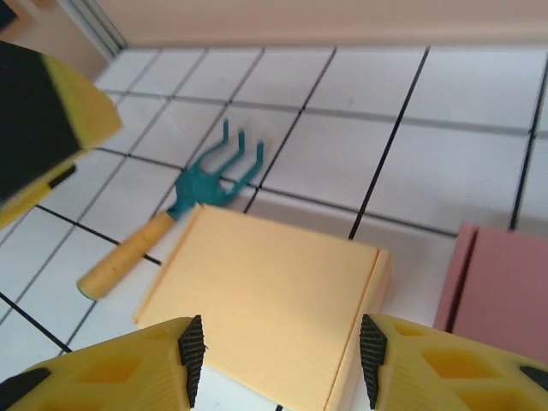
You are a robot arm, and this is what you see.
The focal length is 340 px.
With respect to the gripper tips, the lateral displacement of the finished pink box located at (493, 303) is eleven centimetres right.
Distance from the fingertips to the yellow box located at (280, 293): twelve centimetres.
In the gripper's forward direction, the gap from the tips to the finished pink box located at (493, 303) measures six centimetres.
